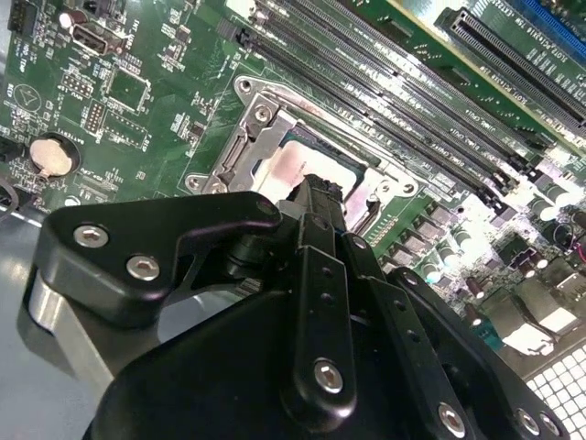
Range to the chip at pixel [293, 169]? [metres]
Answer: 0.173 m
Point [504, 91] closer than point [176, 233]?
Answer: no
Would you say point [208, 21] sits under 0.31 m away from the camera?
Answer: yes
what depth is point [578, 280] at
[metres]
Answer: 0.192 m
